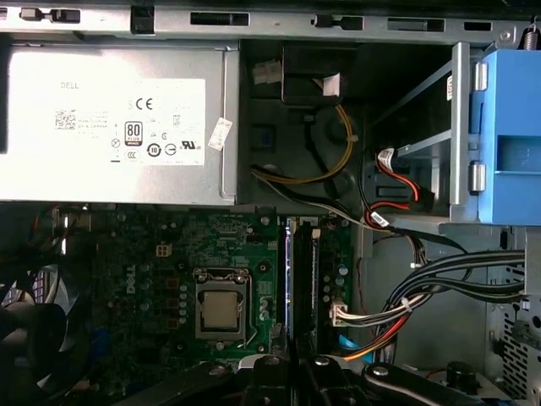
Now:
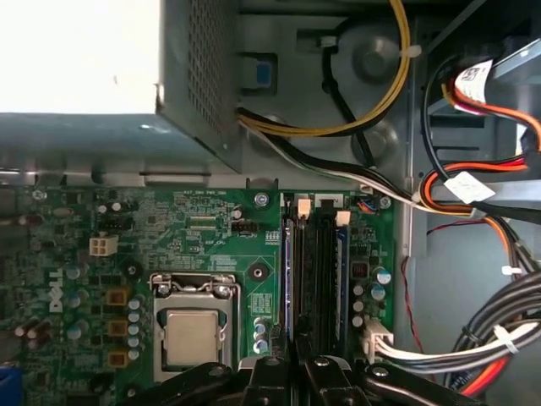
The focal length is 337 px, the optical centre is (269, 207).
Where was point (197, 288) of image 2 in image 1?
[223, 277]
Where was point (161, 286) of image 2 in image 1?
[200, 276]
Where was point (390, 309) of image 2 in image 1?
[348, 292]
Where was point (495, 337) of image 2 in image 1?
[402, 304]
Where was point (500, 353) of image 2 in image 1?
[403, 312]
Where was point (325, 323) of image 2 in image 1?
[306, 299]
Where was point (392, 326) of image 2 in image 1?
[350, 302]
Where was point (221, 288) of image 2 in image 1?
[239, 278]
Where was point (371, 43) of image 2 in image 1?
[337, 118]
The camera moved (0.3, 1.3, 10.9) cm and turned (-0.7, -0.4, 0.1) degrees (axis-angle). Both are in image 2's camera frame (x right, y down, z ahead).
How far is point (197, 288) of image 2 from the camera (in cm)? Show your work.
Same point in image 1: (223, 277)
Lens distortion: small
With the camera's turn undone = (223, 277) rotated by (0.7, 0.4, -0.1) degrees = (226, 273)
Shift in x = 226 - 197 = 29 px
Pixels from centre = 226 - 269 = -43 px
Depth = (focal length × move right - pixels from centre × move ahead) / shift = (337 × 0.3 - (-43) × 10.9) / 29 = (101.1 - (-468.7)) / 29 = 569.8 / 29 = 19.6 cm
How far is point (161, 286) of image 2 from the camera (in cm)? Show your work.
Same point in image 1: (200, 276)
Lens distortion: small
With the camera's turn undone = (200, 276) rotated by (0.7, 0.4, -0.1) degrees = (203, 272)
Shift in x = 203 - 161 = 42 px
Pixels from centre = 203 - 269 = -66 px
Depth = (focal length × move right - pixels from centre × move ahead) / shift = (337 × 0.3 - (-66) × 10.9) / 42 = (101.1 - (-719.4)) / 42 = 820.5 / 42 = 19.5 cm
